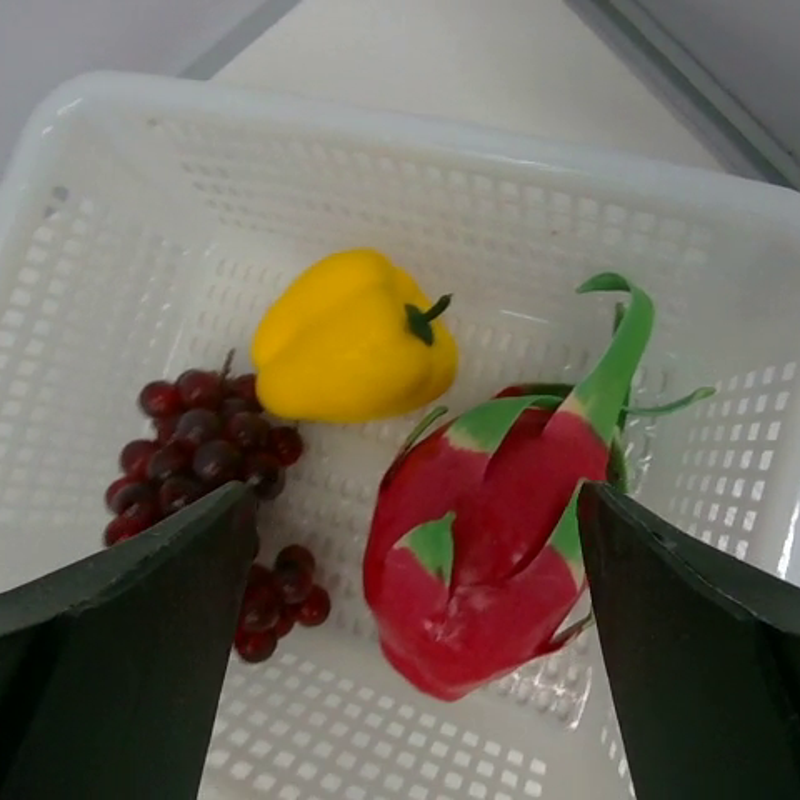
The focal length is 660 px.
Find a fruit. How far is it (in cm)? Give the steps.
Location: (159, 399)
Edges: (139, 399), (180, 399)
Size in the image = 180 − 139 = 41 px
Physical size ≈ 1.9 cm
Depth = focal length × physical size / size in the image = 660 × 1.9 / 41 = 30.6 cm
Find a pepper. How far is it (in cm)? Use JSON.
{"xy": [352, 349], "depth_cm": 26.9}
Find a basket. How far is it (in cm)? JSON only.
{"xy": [159, 204], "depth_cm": 33.6}
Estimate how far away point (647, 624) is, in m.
0.104
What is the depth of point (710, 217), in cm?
22.3
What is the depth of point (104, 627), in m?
0.078
